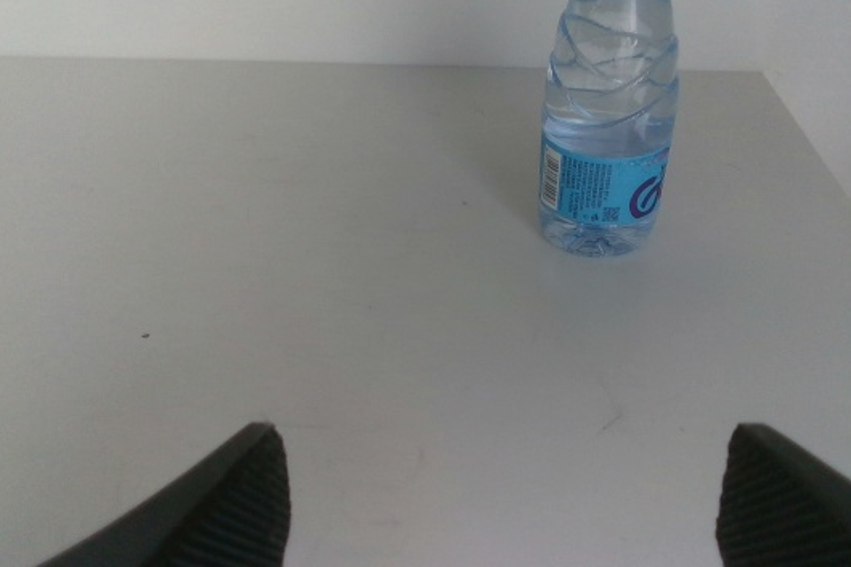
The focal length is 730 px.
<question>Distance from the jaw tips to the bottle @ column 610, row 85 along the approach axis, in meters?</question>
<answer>0.242</answer>
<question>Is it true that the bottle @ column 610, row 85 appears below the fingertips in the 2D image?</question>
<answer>no</answer>
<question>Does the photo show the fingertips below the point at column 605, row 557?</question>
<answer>no</answer>
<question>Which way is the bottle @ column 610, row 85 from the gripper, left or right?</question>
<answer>right</answer>
